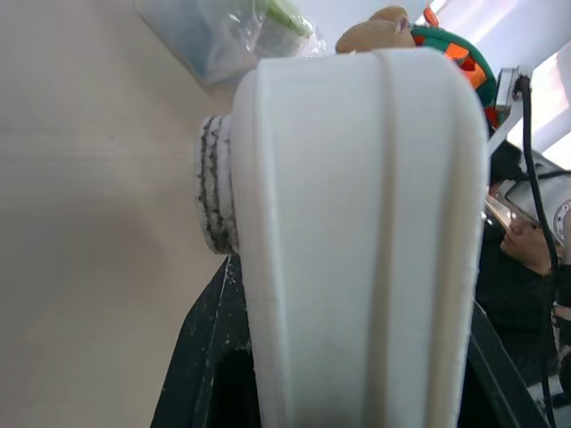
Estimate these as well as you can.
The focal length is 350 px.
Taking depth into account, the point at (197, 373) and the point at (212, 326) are 0.9 centimeters apart.
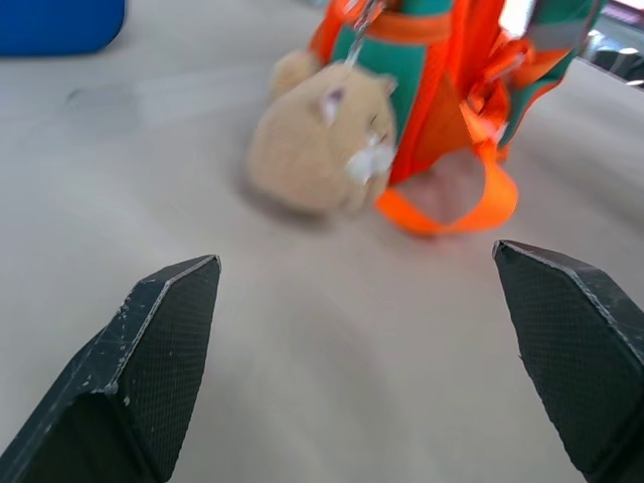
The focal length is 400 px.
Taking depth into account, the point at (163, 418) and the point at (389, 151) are 17.1 centimeters apart.
